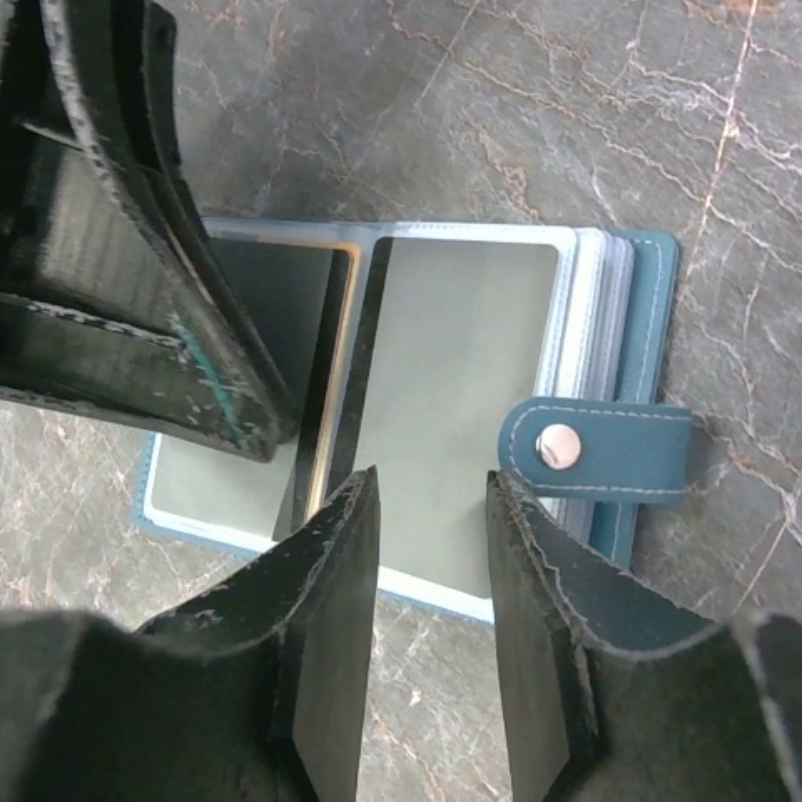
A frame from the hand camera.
On which side, left or right, of the fingers is the dark card at (323, 385)? Tell me briefly.
Hmm, left.

Compute the distance along the gripper's forward axis from the finger tips to the dark card at (323, 385). Answer in mm. Tell me briefly.
Something like 49 millimeters.

